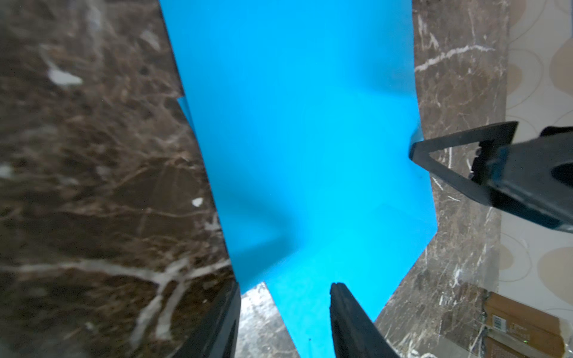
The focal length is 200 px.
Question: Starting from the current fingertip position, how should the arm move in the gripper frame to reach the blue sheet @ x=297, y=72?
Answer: right 0.7 centimeters; up 8.7 centimeters; forward 5.8 centimeters

